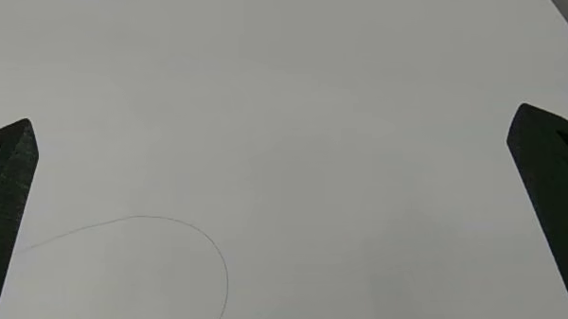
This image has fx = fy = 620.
Prompt: Tell me how far into the scene the point at x=186, y=296 sits, measured from the camera.
A: 150 mm
B: 258 mm
C: 443 mm
Response: B

Prompt: From the camera's point of view, is the point at x=248, y=8 or the point at x=417, y=109 farther away?
A: the point at x=417, y=109
B: the point at x=248, y=8
Response: B

Prompt: What's the depth of the point at x=67, y=36 in this frame?
A: 395 mm
B: 705 mm
C: 221 mm
D: 124 mm
Response: A

Prompt: Please report the distance between the lens and the point at x=327, y=183.
A: 216 mm
B: 314 mm
Response: B

Prompt: Let me check the distance from the point at x=327, y=183 to the point at x=166, y=239.
A: 144 mm
B: 86 mm
C: 52 mm
Response: B

Prompt: the point at x=166, y=239 vs the point at x=542, y=29, which is further away
A: the point at x=166, y=239
B: the point at x=542, y=29
Response: B

Prompt: Find the real distance, not the image one, between the point at x=186, y=296 and the point at x=67, y=36.
A: 220 mm
B: 44 mm
C: 128 mm
D: 75 mm
Response: A

